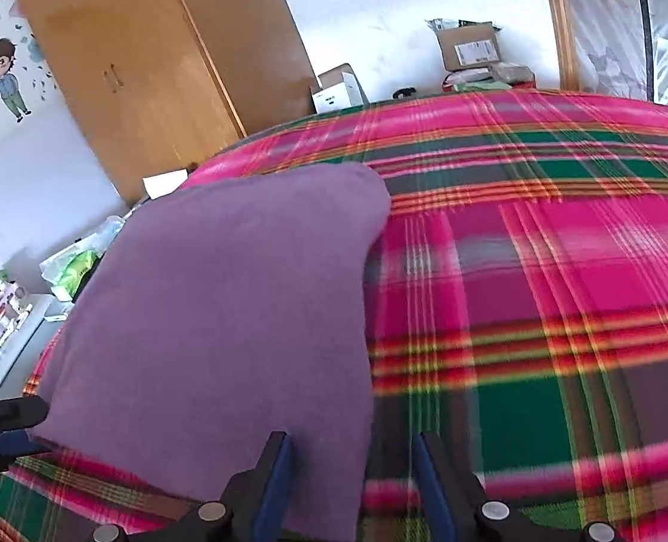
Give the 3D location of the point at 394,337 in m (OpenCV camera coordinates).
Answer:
(0.028, 0.030, 0.163)

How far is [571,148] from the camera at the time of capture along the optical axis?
0.259 m

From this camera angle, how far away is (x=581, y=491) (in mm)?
84

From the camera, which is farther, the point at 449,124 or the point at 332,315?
the point at 449,124

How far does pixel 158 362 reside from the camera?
147 mm

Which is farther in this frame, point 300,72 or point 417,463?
point 300,72

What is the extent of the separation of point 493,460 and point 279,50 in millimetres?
1432

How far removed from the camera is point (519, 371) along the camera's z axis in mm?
128

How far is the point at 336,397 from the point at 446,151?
0.256 metres

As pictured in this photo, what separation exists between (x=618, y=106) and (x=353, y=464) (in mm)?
518

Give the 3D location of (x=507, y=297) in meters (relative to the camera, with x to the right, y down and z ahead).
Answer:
(0.081, 0.010, 0.158)

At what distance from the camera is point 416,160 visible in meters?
0.303

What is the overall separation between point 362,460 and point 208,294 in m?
0.102

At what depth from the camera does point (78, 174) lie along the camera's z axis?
127.9cm

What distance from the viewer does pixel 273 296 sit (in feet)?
0.497

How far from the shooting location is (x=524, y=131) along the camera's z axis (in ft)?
1.001

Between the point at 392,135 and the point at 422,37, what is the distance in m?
1.095

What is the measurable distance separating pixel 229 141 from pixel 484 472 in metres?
1.166

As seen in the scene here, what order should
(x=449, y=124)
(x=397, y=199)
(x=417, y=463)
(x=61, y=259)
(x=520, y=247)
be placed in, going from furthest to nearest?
(x=61, y=259) > (x=449, y=124) > (x=397, y=199) > (x=520, y=247) > (x=417, y=463)

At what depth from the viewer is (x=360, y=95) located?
1.351 m

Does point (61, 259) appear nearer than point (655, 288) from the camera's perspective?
No

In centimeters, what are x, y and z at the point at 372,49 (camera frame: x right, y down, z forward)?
(13.1, -88.6, 124.5)

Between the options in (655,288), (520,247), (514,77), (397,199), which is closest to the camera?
(655,288)
